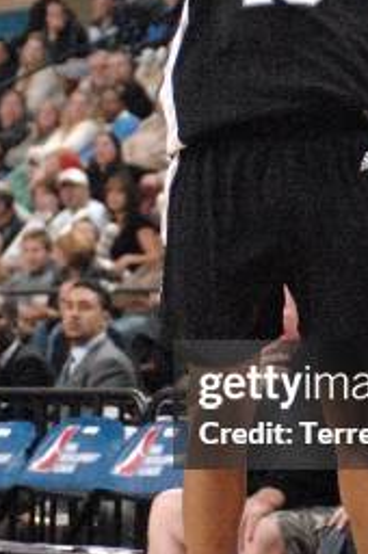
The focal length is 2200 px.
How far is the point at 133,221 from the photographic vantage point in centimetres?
1323

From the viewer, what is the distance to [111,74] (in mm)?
16176

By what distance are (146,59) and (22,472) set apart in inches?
346

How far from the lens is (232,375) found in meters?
4.73

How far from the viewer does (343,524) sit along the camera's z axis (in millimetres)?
7193

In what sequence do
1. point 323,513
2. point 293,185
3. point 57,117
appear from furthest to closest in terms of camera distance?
point 57,117, point 323,513, point 293,185

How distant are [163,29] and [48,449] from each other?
929 cm

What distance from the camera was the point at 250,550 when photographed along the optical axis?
291 inches

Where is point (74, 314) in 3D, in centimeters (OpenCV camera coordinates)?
(-48, 16, 965)

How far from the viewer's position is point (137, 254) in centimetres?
1308

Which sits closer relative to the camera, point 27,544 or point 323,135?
point 323,135

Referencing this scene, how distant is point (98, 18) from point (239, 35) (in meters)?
13.8

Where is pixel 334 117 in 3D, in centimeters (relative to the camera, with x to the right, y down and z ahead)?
(32, -33, 461)

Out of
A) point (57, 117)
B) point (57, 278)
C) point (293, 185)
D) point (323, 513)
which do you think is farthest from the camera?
point (57, 117)

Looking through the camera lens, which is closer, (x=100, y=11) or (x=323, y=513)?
(x=323, y=513)

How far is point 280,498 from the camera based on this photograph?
24.9 ft

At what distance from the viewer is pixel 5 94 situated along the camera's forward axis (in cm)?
1841

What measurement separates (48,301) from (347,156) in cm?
810

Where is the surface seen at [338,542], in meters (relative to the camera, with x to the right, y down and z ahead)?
(0.50, 0.86, 7.17)

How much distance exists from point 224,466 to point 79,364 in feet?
16.1

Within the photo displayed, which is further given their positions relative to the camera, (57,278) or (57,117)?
(57,117)

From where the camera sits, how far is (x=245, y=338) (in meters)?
4.69

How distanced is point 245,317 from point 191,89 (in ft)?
1.62
